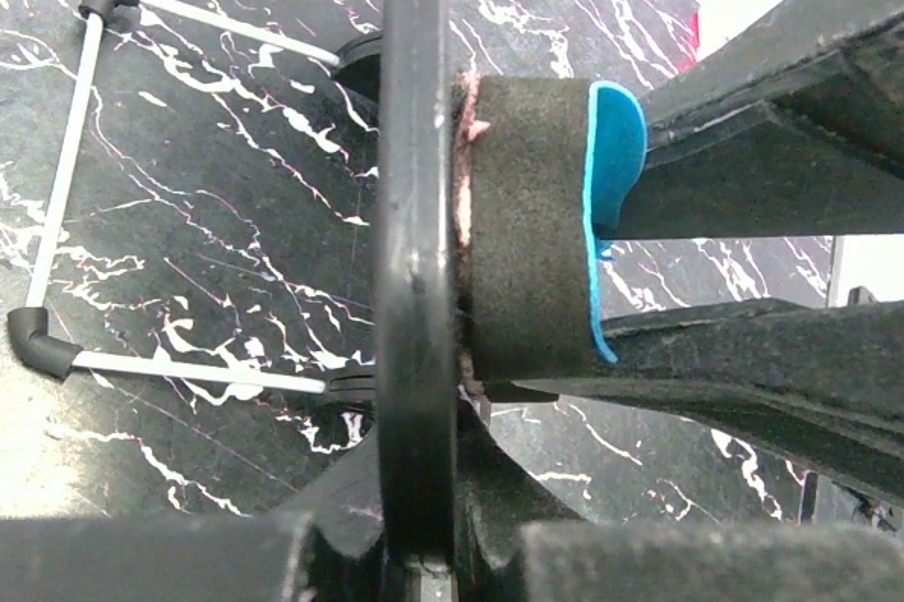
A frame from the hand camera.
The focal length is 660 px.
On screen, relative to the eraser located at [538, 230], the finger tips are lower.
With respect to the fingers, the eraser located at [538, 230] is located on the right.
